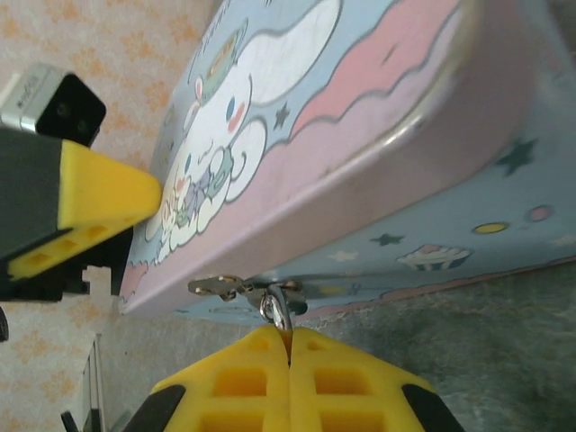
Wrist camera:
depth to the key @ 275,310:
9.5 centimetres
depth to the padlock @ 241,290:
9.9 centimetres
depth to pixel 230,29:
12.7 centimetres
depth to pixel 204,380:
6.6 centimetres
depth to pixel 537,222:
6.8 centimetres
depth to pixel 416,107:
4.4 centimetres
